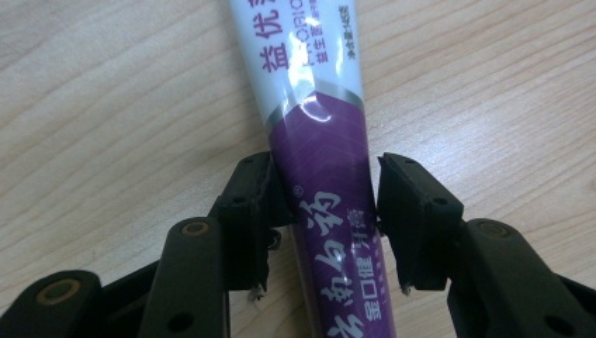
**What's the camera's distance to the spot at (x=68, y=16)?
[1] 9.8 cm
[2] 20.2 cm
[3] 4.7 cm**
[1]

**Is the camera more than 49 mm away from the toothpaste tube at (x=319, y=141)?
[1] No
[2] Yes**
[2]

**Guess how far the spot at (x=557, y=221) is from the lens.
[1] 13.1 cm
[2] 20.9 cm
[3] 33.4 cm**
[1]

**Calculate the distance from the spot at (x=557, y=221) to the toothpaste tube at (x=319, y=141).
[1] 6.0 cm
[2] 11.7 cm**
[2]

